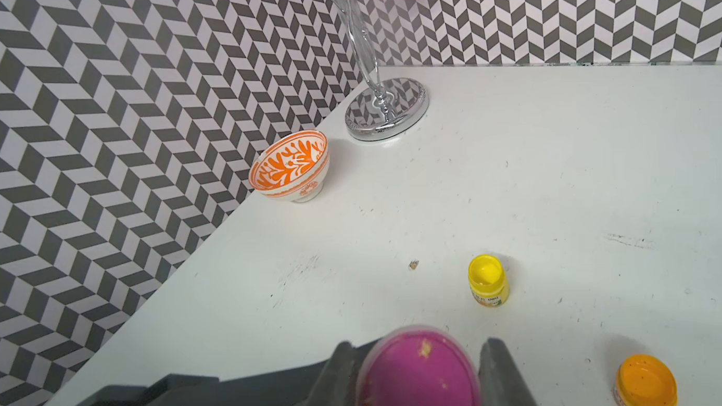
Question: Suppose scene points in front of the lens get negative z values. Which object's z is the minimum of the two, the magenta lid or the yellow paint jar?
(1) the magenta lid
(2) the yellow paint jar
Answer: 2

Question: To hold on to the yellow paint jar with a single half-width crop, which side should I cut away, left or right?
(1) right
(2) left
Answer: 2

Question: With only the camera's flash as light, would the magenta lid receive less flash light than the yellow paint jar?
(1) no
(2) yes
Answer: 1

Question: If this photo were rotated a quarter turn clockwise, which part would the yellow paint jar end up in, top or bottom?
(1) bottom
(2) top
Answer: 1

